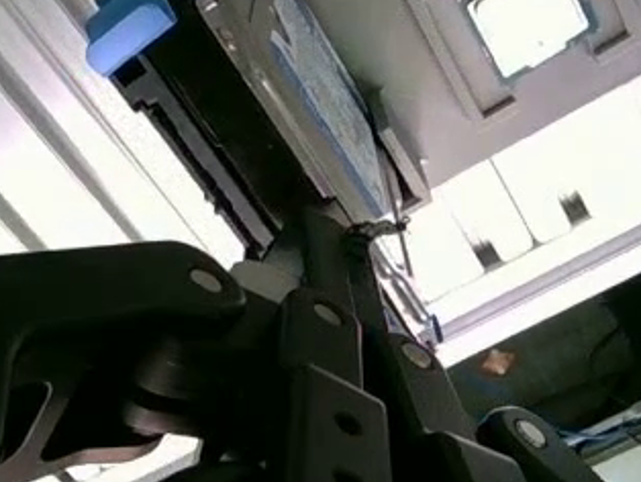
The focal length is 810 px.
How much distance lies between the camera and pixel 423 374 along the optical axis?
0.394 feet

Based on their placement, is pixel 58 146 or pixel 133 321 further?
pixel 58 146

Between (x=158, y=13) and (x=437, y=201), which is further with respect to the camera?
(x=437, y=201)

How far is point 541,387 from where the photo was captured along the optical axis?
1402 millimetres

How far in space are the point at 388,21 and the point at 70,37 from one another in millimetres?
116

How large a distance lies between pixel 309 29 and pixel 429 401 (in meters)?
0.17

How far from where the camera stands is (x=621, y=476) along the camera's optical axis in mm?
1336

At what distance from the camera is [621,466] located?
1.32 metres

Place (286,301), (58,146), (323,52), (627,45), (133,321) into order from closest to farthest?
(133,321) < (286,301) < (323,52) < (627,45) < (58,146)

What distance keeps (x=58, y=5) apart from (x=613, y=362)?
1.27m

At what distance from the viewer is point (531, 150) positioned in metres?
0.33

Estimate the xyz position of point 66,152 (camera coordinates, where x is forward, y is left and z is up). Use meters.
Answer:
(0.320, 0.102, 0.035)

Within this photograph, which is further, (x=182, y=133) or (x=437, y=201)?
(x=437, y=201)

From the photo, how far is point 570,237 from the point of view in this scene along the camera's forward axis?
0.35m

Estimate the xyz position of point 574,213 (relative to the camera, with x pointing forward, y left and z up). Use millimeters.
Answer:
(345, -105, 11)

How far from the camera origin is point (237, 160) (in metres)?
0.16

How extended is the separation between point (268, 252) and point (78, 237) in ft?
0.68

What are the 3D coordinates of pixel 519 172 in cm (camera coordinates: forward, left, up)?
(33.4, -7.9, 2.7)

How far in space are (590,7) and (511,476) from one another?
229 mm

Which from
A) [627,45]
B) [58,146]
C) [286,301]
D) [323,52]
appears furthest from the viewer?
[58,146]

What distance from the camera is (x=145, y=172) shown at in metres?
0.33

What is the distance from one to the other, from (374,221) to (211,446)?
0.269 ft

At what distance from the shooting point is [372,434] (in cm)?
9.2
